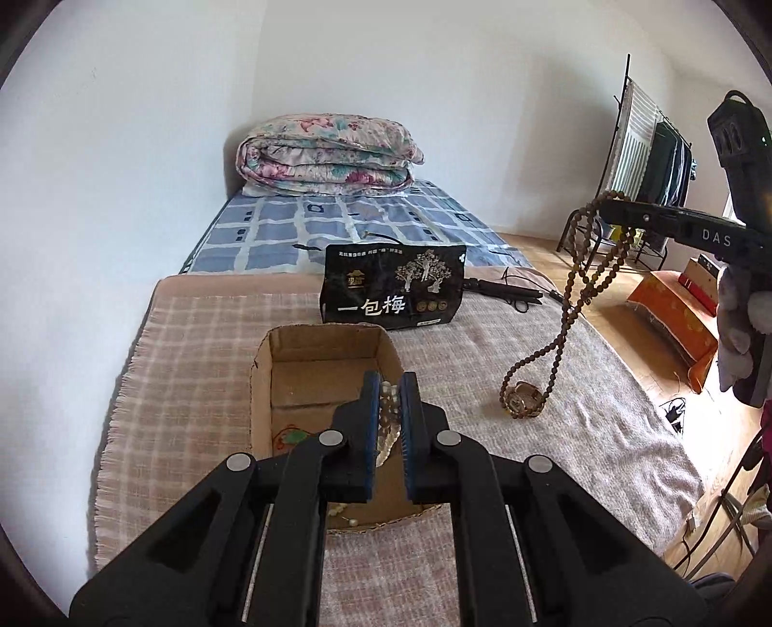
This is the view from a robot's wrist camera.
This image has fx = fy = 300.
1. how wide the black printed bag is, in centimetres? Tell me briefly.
I'd put it at 14.1 cm.
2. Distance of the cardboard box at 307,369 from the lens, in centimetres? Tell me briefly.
40.2 cm, roughly.
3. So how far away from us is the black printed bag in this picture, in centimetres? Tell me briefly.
Roughly 47.1 cm from the viewpoint.
